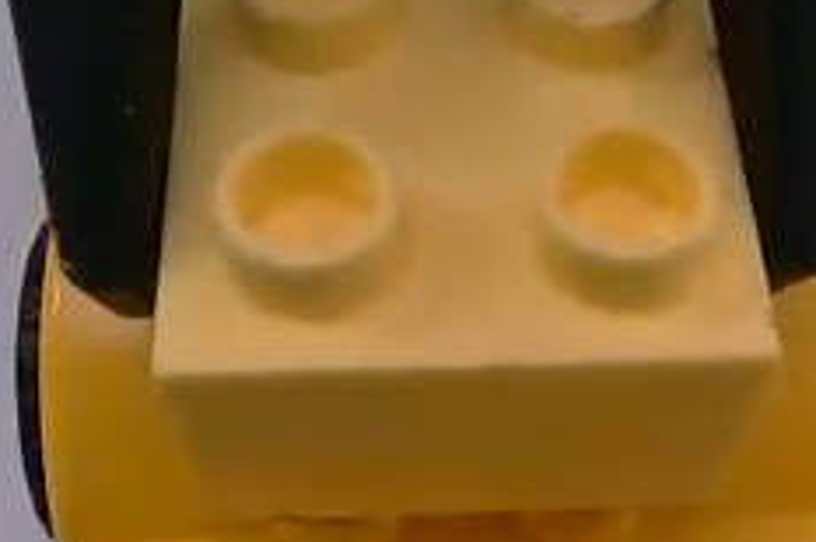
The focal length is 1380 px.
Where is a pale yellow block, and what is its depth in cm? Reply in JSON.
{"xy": [464, 414], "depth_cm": 7.4}
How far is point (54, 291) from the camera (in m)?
0.091
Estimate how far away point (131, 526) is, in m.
0.092
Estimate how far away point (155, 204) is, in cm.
7.4
